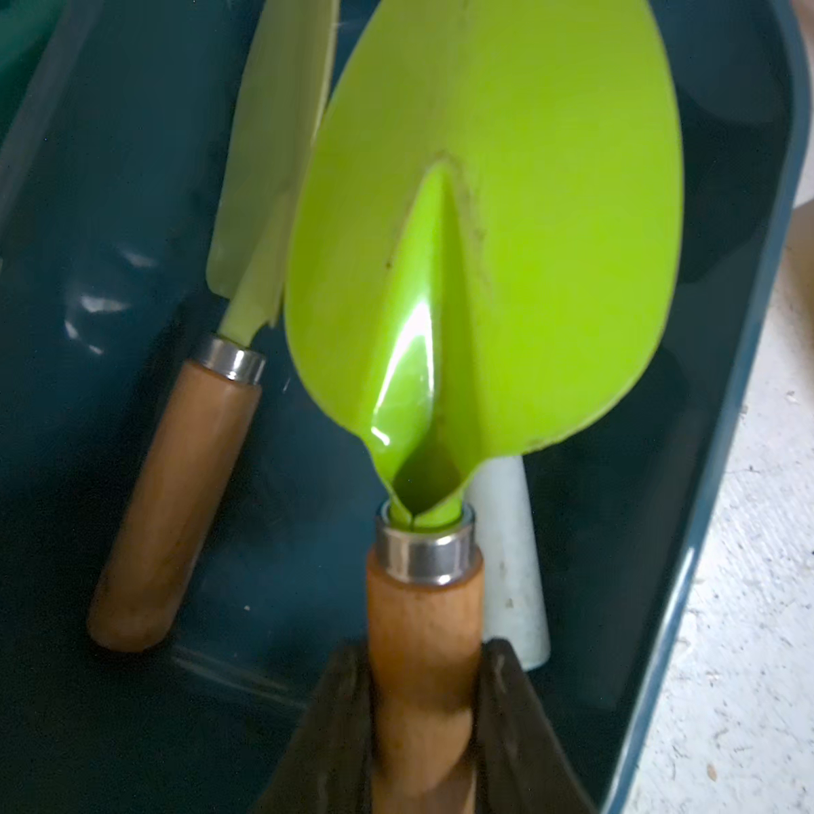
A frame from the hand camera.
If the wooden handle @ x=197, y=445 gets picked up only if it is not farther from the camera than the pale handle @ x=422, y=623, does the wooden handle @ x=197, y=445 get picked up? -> no
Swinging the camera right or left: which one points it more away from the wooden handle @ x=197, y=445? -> right
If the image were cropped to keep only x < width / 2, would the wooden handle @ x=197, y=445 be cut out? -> no
